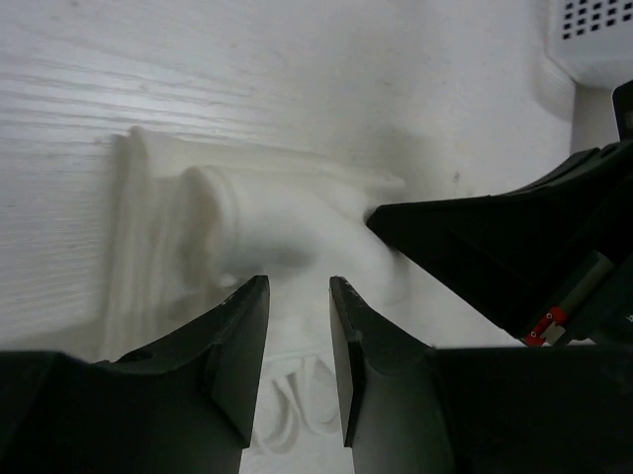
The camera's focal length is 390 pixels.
depth of the spot at pixel column 99, row 55
A. 8.0 centimeters
B. 12.8 centimeters
-> B
Depth reading at the spot at pixel column 630, row 277?
A. 32.9 centimeters
B. 3.5 centimeters
C. 7.4 centimeters
D. 15.6 centimeters
-> D
distance from the spot at pixel column 149, row 21 to the spot at pixel column 318, row 337?
A. 16.2 centimeters
B. 11.1 centimeters
C. 23.6 centimeters
D. 34.4 centimeters
-> A
Estimate how far from the lens the spot at pixel column 428, row 161 is.
A. 62.1 centimeters
B. 28.5 centimeters
C. 13.1 centimeters
D. 135.0 centimeters
-> B
Does the camera see the spot at pixel column 318, row 337 at a greater distance than the spot at pixel column 149, row 21?
A. Yes
B. No
-> A
Pick the farther one: the spot at pixel column 182, row 281 or the spot at pixel column 239, row 131.
A. the spot at pixel column 239, row 131
B. the spot at pixel column 182, row 281
-> A
